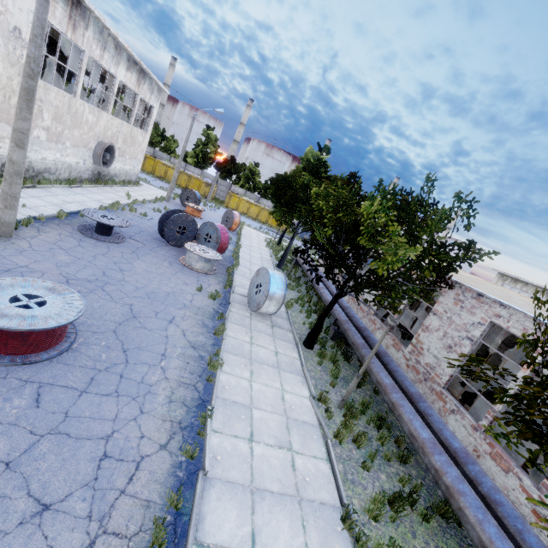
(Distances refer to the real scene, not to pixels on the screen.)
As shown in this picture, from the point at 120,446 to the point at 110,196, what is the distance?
67.1 ft

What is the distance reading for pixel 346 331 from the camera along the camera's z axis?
12180mm

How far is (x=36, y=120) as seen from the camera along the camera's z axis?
14586 mm

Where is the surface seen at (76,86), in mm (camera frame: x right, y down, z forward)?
(-11919, -11298, 16547)

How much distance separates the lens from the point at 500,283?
109 ft

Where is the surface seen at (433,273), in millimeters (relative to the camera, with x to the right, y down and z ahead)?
(5027, -13, 8625)

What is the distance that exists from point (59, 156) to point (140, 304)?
1474 centimetres

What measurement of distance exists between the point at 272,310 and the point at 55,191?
49.7 feet

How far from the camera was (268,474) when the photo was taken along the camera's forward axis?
5.61m

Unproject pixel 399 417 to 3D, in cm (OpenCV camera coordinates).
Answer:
(357, 408, 780)

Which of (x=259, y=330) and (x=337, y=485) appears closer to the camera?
(x=337, y=485)

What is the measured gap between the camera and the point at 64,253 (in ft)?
33.7

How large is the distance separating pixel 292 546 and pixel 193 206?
26.4m

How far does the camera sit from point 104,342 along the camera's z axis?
23.1 feet

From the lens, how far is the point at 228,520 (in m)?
4.54

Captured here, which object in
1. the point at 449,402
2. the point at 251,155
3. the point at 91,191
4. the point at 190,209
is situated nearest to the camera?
the point at 449,402

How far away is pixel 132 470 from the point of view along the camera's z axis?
464 cm

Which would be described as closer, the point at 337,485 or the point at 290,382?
the point at 337,485

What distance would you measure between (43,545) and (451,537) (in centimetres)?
773

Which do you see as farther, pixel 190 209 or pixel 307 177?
pixel 190 209

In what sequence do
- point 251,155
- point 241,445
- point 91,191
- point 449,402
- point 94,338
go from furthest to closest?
1. point 251,155
2. point 91,191
3. point 449,402
4. point 94,338
5. point 241,445

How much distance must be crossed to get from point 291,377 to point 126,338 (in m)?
5.17

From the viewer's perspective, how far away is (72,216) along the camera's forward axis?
13.9 meters
